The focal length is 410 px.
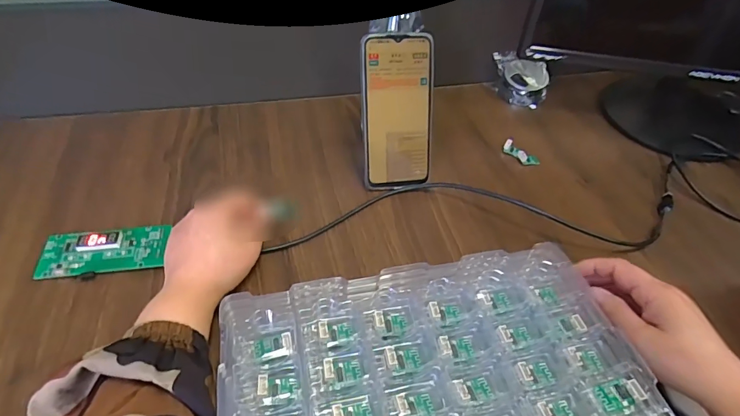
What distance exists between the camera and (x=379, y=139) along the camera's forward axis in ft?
1.48

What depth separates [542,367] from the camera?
30.3 centimetres

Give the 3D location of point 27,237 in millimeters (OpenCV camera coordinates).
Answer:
(-316, 28, 383)

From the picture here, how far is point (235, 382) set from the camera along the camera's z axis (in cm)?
26.3

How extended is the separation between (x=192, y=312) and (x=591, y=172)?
479 mm

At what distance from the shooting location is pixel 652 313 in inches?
12.23

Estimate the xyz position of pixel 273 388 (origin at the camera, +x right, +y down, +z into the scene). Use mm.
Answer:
(-64, 121, 276)

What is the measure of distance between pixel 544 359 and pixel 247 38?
26.13 inches

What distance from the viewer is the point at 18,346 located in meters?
0.32

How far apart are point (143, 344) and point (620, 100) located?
715 millimetres

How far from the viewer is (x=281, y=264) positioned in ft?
1.29

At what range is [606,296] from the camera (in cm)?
33.8

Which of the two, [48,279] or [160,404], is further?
[48,279]

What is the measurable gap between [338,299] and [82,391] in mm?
175

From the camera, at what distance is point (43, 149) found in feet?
1.56

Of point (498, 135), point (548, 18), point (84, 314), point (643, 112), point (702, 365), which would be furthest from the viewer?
point (548, 18)

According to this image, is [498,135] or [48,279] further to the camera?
[498,135]

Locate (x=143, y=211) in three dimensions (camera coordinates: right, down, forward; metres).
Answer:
(-0.231, 0.003, 0.422)

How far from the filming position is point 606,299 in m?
0.34

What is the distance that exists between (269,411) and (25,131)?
467 mm

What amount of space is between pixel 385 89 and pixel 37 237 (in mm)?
362

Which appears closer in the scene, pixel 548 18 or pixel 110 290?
pixel 110 290

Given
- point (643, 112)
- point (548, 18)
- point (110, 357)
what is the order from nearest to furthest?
point (110, 357)
point (643, 112)
point (548, 18)
